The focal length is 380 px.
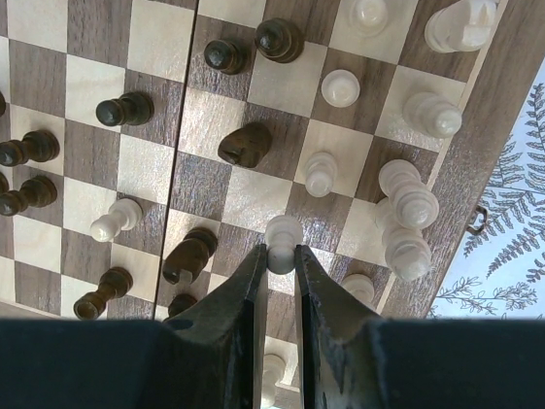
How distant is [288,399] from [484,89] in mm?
198

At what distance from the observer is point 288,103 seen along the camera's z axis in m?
0.170

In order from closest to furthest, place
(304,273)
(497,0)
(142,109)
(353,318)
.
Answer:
1. (353,318)
2. (304,273)
3. (497,0)
4. (142,109)

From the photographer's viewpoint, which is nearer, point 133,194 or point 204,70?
point 204,70

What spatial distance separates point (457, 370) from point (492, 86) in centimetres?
15.9

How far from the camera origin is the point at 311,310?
0.283 ft

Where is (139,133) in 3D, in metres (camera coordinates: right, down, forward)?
(-0.065, -0.034, 0.186)

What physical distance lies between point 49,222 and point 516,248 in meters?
0.257

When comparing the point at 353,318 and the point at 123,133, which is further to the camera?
the point at 123,133

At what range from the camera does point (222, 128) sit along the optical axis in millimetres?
179

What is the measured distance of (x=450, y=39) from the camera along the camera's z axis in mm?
129

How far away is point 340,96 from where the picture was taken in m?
0.139

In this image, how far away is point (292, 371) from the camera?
8.68 inches

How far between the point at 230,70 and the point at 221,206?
67 mm

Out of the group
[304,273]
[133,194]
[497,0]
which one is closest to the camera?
[304,273]

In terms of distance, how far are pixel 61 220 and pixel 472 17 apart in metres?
0.213

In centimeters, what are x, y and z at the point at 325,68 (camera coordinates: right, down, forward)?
(2.3, -5.8, 16.3)

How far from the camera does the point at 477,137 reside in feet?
0.534

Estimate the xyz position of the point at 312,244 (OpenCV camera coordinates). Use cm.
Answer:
(2.0, 2.0, 19.1)

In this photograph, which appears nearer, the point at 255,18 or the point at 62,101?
the point at 255,18

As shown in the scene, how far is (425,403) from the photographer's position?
0.095ft

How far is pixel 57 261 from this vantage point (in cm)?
22.1

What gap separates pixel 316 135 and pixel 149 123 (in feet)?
0.262
